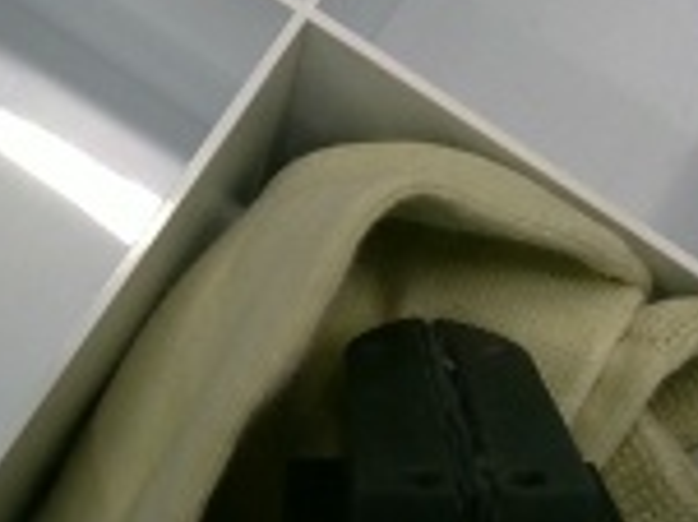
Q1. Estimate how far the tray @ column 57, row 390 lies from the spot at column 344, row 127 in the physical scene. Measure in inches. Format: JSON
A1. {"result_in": 1.5}

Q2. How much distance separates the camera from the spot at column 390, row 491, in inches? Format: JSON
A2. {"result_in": 2.9}

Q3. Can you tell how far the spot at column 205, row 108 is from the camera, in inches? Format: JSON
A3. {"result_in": 5.7}

